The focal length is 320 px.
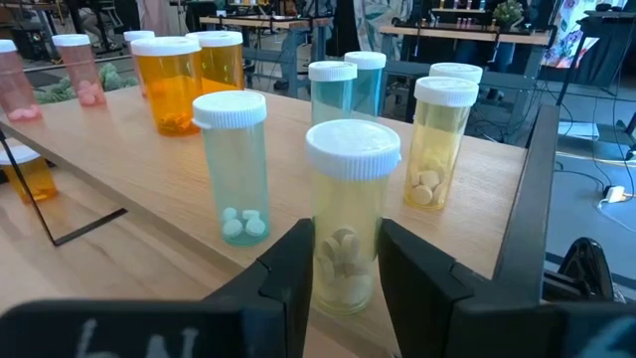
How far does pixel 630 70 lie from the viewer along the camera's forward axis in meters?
3.405

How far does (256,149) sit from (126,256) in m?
0.296

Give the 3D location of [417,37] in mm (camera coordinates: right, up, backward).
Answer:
(998, 1387, -3188)

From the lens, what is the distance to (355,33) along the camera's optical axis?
5.090 m

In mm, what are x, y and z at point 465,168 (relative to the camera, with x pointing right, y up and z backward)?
(96, 5, -208)

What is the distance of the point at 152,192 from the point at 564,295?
1.130ft

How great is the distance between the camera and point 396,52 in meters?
3.365

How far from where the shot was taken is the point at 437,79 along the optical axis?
0.154m

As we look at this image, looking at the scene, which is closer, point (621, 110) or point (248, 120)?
point (248, 120)

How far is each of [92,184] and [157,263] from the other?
154mm

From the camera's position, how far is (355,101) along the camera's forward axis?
0.208 metres

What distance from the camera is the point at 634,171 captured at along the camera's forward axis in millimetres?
2160

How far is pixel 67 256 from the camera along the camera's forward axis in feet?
1.108

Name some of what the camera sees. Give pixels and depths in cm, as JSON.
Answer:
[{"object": "light-wood shelf", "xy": [130, 189], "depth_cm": 18.0}]

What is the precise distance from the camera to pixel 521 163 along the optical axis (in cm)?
21.4

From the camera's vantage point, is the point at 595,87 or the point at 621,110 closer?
the point at 621,110

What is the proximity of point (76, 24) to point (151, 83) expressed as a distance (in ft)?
22.481

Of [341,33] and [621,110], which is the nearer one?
[621,110]
